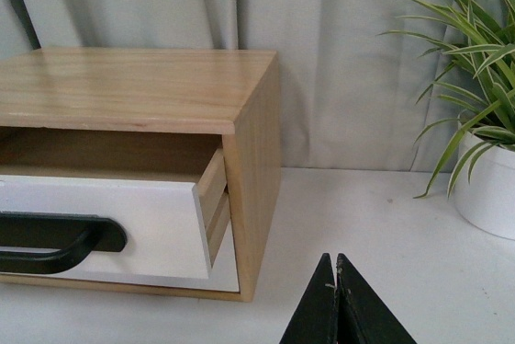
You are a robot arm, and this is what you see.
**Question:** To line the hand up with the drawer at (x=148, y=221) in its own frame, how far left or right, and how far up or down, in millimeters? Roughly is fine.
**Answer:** 104 mm to the left, 74 mm down.

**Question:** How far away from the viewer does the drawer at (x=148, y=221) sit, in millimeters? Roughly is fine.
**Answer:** 240 mm.

